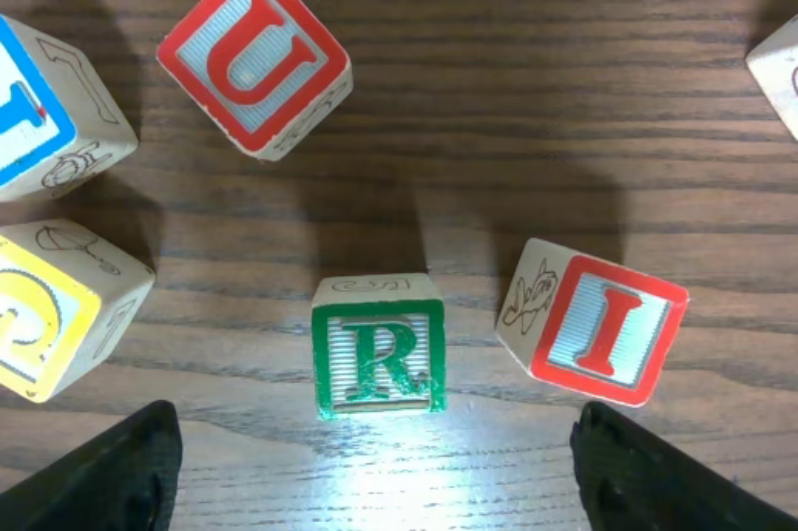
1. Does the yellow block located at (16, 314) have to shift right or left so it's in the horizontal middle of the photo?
right
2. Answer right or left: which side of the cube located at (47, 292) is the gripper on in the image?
right
